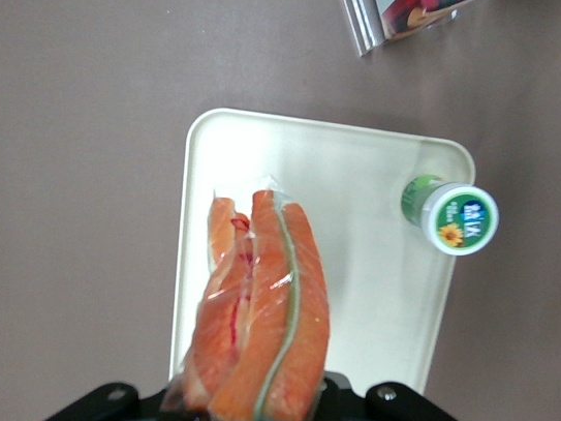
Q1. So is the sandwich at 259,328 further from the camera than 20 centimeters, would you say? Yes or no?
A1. no

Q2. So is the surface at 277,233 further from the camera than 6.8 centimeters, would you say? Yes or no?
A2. yes

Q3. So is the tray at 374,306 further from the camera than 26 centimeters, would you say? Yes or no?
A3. yes

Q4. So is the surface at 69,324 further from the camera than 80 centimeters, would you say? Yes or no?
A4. no

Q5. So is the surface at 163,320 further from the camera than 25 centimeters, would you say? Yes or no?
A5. yes

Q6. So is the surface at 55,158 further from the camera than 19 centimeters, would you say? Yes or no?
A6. yes

